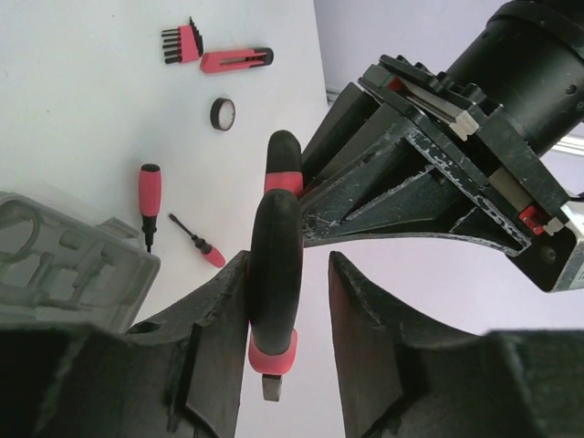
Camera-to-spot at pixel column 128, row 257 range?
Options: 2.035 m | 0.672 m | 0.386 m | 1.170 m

0.386 m

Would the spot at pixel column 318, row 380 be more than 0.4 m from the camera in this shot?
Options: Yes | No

Yes

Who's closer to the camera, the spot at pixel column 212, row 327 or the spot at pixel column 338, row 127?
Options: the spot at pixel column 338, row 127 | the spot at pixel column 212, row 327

the spot at pixel column 212, row 327

